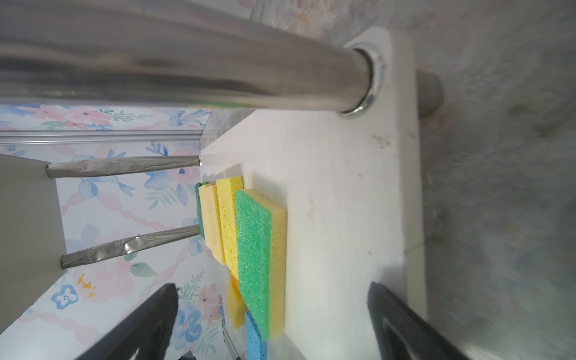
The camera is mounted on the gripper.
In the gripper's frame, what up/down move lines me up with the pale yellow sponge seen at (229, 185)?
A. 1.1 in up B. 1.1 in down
B.
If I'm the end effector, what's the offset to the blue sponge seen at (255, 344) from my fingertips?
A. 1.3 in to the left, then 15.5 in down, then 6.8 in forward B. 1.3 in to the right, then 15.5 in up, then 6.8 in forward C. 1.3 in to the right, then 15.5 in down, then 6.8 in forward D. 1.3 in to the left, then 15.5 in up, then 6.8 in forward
A.
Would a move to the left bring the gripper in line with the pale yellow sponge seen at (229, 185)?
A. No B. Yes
B.
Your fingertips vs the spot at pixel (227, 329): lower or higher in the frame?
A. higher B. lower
A.
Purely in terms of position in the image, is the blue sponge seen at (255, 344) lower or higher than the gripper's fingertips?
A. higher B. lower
B.
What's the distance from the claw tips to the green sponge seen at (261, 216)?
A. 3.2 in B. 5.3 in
A.
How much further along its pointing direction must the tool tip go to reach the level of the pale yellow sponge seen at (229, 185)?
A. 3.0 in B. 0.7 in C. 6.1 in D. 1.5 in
C.
